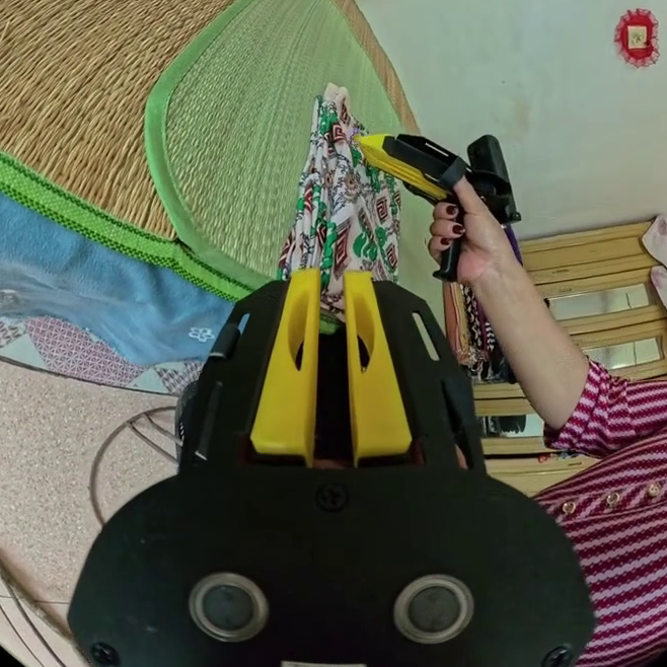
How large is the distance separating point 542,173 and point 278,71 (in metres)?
1.807

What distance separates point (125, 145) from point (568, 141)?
6.268ft

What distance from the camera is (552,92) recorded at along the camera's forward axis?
0.762 m

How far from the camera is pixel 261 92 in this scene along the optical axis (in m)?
0.240

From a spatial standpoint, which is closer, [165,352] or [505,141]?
[165,352]

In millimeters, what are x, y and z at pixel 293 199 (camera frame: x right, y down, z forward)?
(-45, -148, 290)

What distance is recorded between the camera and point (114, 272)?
15.2cm

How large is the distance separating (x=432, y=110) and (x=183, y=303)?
1461 mm

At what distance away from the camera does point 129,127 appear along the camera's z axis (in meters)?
0.126

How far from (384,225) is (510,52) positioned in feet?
3.662

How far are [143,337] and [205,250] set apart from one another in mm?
144

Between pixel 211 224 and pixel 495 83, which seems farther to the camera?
pixel 495 83

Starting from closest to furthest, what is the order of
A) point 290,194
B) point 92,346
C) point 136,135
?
point 136,135, point 290,194, point 92,346

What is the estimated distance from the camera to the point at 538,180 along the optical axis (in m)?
1.342

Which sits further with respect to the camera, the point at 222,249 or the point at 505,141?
the point at 505,141

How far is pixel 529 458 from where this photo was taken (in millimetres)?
1749

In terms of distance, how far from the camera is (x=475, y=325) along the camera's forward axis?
106.0 centimetres

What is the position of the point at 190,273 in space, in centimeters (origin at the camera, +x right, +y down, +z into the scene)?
(-9.9, -3.8, 17.7)

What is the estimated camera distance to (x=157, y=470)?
28.89 inches

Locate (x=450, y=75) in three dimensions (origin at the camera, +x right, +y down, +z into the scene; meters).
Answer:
(0.528, -1.094, 0.837)

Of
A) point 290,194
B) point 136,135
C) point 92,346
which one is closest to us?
point 136,135

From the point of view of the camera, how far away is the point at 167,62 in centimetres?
13.9

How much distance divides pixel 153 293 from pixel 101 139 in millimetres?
112
